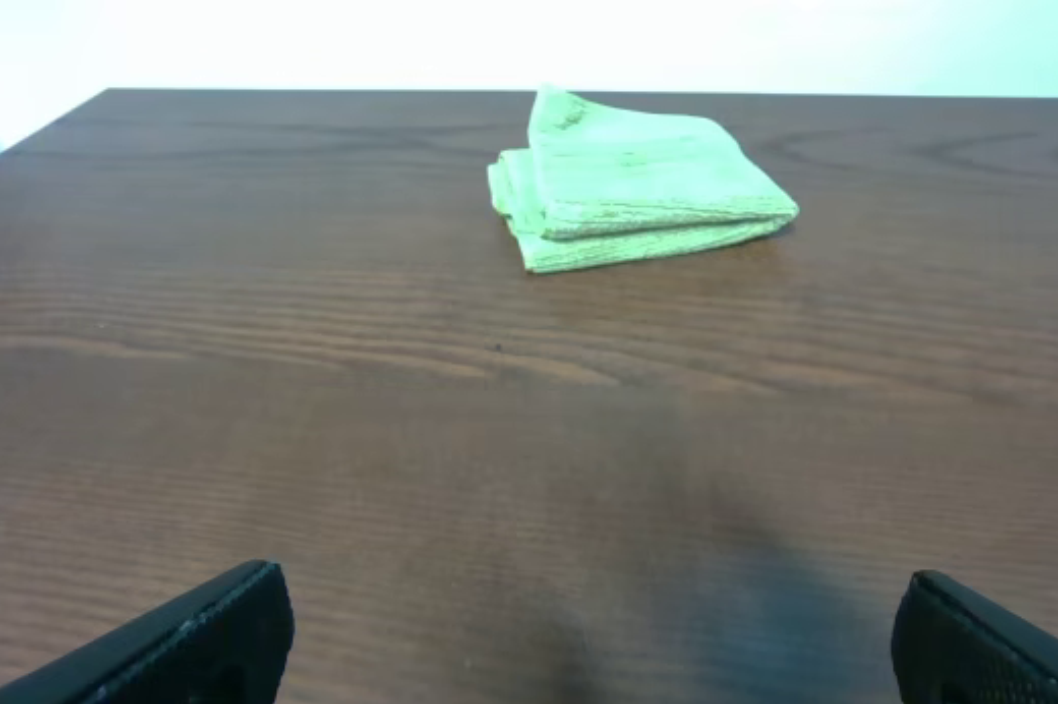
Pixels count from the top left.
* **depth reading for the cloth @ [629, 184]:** 378 millimetres.
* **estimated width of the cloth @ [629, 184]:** 154 millimetres.
